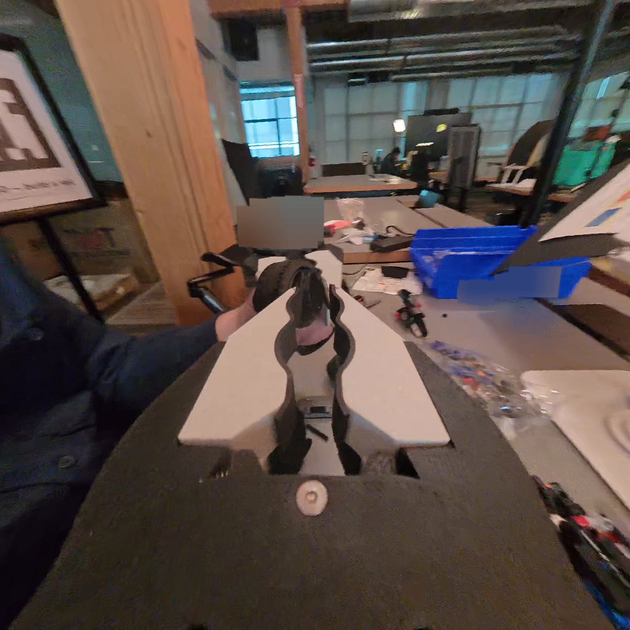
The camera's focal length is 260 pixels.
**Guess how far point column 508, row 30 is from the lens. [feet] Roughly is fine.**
14 feet.

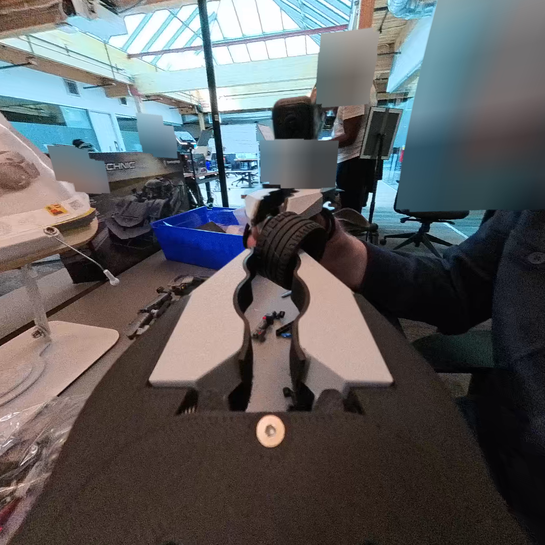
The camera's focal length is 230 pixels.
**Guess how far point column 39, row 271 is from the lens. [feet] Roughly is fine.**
7 feet.

